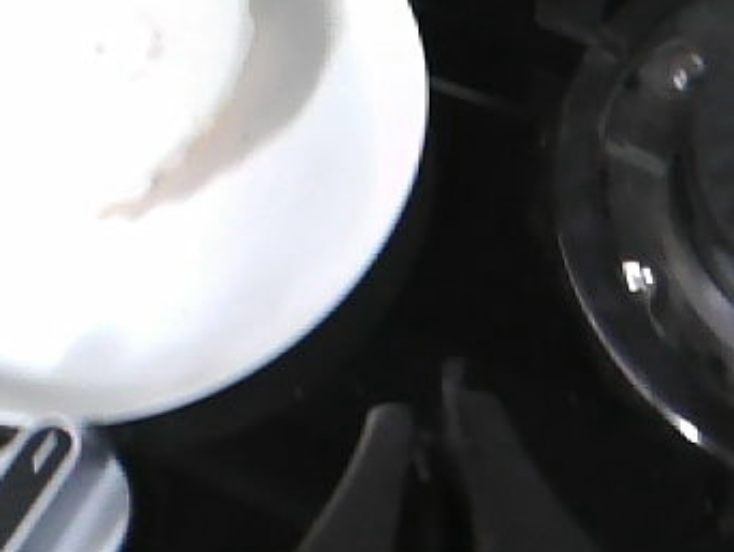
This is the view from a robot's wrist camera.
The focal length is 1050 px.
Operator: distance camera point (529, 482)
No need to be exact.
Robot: 9 centimetres
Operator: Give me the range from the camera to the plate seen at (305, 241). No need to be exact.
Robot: 30 centimetres
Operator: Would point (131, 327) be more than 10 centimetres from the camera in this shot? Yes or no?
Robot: Yes
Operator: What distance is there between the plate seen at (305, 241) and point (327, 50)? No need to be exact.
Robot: 6 centimetres
